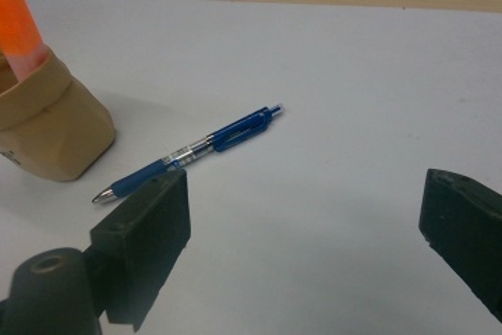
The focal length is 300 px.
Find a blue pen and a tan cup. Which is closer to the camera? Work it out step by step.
Blue pen: at (193, 152), depth ~ 21.4 cm
Tan cup: at (48, 126), depth ~ 19.4 cm
Depths: 19.4 < 21.4
Answer: tan cup
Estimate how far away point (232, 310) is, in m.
0.155
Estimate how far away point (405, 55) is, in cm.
25.3
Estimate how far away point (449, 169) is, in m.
0.183
